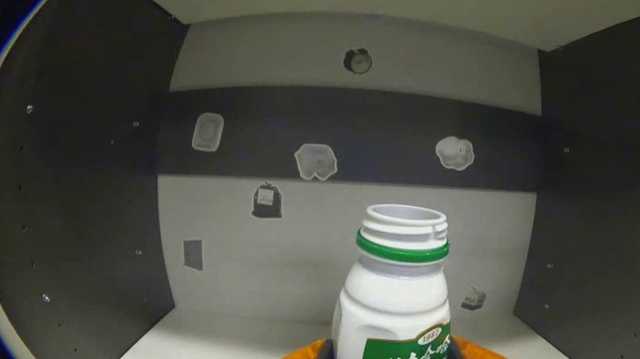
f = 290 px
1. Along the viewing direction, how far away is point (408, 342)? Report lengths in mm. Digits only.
88
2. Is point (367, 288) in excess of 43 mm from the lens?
yes
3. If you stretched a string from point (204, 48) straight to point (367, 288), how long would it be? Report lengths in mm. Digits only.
367
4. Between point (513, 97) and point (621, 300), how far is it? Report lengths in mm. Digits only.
297
